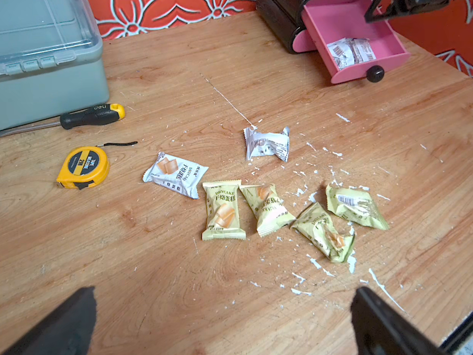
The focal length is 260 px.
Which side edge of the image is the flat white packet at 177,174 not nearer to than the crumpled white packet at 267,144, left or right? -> right
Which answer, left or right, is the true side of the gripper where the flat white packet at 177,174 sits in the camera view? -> left
